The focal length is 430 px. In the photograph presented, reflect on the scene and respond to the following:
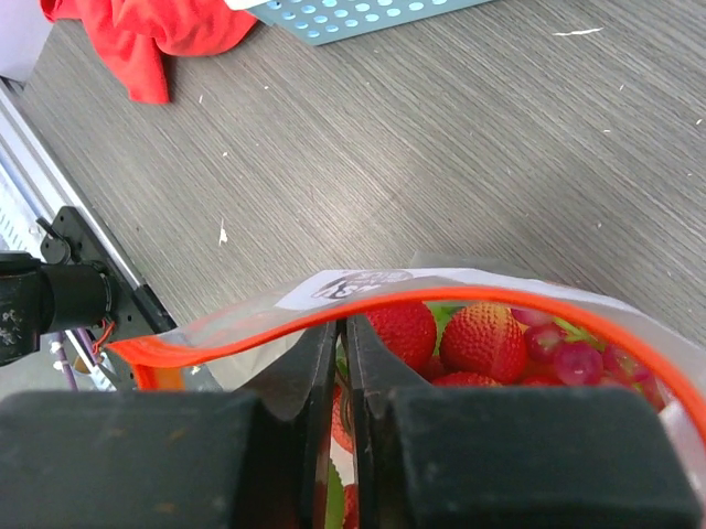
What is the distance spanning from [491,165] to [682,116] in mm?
101

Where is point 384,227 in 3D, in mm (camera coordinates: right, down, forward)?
(27, -30, 311)

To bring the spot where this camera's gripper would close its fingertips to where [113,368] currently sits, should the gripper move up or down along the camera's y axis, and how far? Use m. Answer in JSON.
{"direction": "down", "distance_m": 0.082}

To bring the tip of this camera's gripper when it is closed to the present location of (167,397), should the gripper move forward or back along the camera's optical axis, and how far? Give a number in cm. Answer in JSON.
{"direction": "back", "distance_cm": 11.4}

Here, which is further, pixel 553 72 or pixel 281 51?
pixel 281 51

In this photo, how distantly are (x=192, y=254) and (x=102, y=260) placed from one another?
0.111 meters

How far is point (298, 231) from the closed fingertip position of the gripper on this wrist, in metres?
0.201

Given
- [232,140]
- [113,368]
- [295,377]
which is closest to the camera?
[295,377]

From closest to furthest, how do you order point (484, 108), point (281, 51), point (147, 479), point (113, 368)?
point (147, 479), point (484, 108), point (281, 51), point (113, 368)

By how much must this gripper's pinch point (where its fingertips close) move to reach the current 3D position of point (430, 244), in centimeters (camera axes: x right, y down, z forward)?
(5.9, -3.5, 14.7)

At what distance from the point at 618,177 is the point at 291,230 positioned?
8.79 inches

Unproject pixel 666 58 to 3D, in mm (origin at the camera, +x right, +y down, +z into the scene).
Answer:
(175, -115, 234)

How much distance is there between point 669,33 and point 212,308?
0.369 m

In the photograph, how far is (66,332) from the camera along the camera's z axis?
1.550 ft

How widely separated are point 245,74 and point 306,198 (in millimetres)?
119

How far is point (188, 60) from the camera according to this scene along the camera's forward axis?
379 mm

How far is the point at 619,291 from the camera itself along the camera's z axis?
0.250 meters

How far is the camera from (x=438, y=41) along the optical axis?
28.6 centimetres

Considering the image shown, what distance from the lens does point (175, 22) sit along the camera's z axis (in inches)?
12.49

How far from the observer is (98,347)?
0.439m

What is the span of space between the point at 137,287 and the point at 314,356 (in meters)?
0.374

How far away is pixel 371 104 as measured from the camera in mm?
309

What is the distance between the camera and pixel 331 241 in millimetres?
330

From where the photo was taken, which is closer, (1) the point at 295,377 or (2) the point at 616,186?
(1) the point at 295,377

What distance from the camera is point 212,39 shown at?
0.336 meters

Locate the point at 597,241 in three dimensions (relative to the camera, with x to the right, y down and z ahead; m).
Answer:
(0.148, -0.016, 0.254)

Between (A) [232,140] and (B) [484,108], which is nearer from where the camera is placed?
(B) [484,108]
